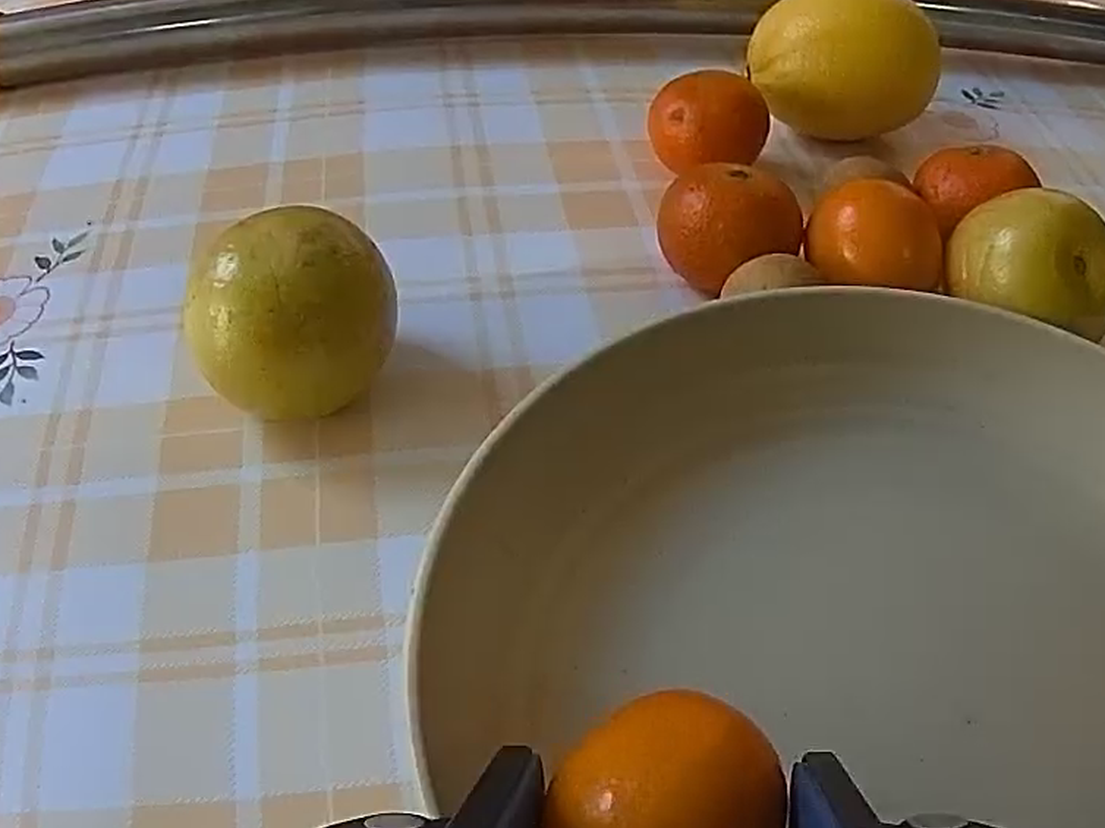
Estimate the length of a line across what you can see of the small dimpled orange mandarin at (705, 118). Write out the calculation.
Physical size ≈ 3.4 cm
Endpoints: (648, 124), (766, 112)
Size in pixels = √((766 − 648)² + (124 − 112)²) = 119 px
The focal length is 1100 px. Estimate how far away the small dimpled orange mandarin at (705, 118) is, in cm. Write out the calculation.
Depth = focal length × physical size / size in pixels = 1100 × 3.4 / 119 = 31.4 cm
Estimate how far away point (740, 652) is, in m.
0.205
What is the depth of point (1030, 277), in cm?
24.5
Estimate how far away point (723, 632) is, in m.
0.207
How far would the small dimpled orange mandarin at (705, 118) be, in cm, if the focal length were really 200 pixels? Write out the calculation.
Depth = focal length × physical size / size in pixels = 200 × 3.4 / 119 = 5.7 cm
